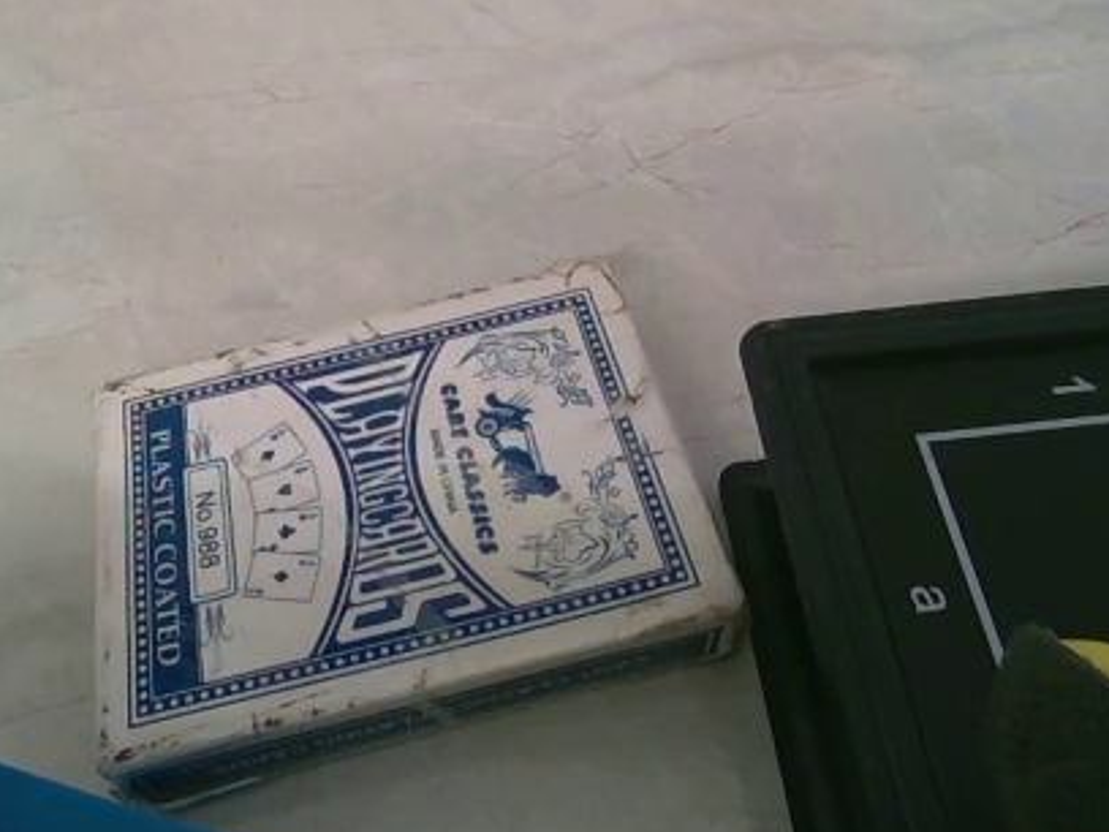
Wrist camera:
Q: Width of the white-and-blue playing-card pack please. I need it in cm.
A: approx. 8.9 centimeters
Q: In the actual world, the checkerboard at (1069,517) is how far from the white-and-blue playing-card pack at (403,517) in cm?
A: approx. 8.7 centimeters
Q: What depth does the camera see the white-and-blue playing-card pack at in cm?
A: approx. 15.8 centimeters
